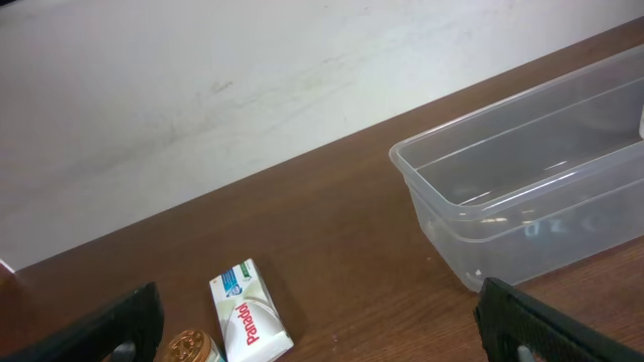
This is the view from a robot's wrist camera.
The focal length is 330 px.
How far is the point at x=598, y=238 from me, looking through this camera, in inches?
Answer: About 9.9 inches from the camera.
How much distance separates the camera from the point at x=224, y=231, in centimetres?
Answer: It's about 49.2 centimetres away.
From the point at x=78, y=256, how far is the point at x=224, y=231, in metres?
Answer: Best guess: 0.325 metres.
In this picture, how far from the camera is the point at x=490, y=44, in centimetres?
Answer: 61.5 centimetres, roughly.
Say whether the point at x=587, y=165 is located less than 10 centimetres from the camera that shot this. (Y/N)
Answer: N.
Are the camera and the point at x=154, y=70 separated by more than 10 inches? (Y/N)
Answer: Y.
